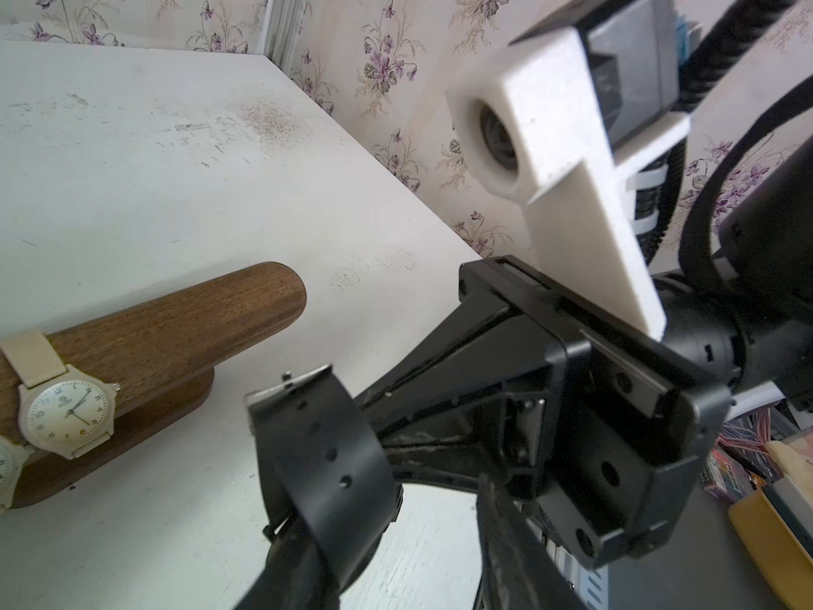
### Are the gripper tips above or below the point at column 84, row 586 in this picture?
In the picture, the gripper tips are above the point at column 84, row 586.

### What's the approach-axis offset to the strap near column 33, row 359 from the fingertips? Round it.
Roughly 0.07 m.

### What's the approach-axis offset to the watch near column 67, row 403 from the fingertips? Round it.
Roughly 0.06 m.

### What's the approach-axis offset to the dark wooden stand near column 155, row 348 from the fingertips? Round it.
Roughly 0.10 m.

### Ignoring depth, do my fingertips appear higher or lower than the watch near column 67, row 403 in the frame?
In the frame, the fingertips appear lower than the watch near column 67, row 403.

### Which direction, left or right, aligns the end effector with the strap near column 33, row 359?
Left.

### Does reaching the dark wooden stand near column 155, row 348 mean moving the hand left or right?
That's left.

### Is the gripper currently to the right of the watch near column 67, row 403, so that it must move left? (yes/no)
Yes

